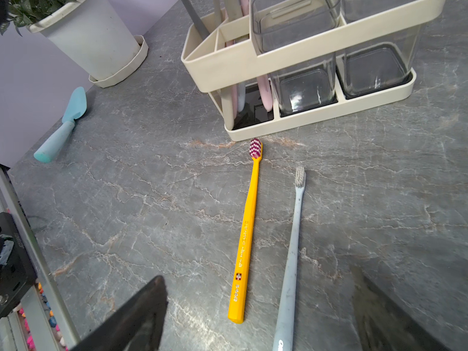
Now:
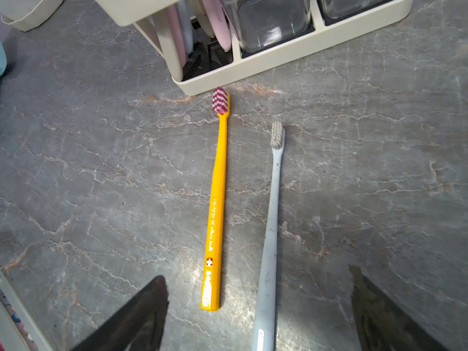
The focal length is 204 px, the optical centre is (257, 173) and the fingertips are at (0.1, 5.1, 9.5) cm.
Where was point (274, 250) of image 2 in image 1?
[294, 270]
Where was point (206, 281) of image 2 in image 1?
[234, 295]
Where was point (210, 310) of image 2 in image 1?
[235, 322]
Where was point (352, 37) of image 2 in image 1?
[362, 109]
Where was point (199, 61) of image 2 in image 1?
[246, 116]
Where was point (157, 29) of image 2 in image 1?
[221, 92]
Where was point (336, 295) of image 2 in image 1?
[348, 315]
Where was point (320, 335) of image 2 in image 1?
out of view
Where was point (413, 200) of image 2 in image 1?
[412, 236]
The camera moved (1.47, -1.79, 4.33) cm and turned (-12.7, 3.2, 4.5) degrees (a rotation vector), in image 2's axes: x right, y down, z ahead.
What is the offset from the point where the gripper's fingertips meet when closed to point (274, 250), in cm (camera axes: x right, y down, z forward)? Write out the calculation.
Match in image 1: (294, 270)
Lens distortion: small
Without the rotation = (294, 270) rotated by (12.7, -3.2, -4.5) degrees = (285, 216)
Shift in y = 216 - 250 = -34 px
Pixels from centre = 216 - 173 = 43 px
Depth = (focal length * move down - pixels from centre * move ahead) / shift = (204 * (-1.79) - 43 * 4.33) / (-34) = (-365.16 - 186.19) / (-34) = -551.35 / (-34) = 16.2 cm
Right of the camera: about 1.3 cm
Down from the camera: about 5.7 cm
From the fingertips = (right, down, depth) - fingertips = (1.3, 5.7, 16.2) - (0.1, 5.1, 9.5) = (1.2, 0.6, 6.7) cm
Between the fingers? no
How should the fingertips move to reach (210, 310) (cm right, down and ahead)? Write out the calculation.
Match in image 1: (235, 322)
Lens distortion: small
Without the rotation = (235, 322) rotated by (12.7, -3.2, -4.5) degrees = (236, 264)
Shift in y = 264 - 310 = -46 px
Pixels from centre = 264 - 173 = 91 px
Depth = (focal length * move down - pixels from centre * move ahead) / shift = (204 * (-1.79) - 91 * 4.33) / (-46) = (-365.16 - 394.03) / (-46) = -759.19 / (-46) = 16.5 cm
Right of the camera: about -3.9 cm
Down from the camera: about 10.4 cm
From the fingertips = (right, down, depth) - fingertips = (-3.9, 10.4, 16.5) - (0.1, 5.1, 9.5) = (-4.0, 5.3, 7.0) cm
Between the fingers? no
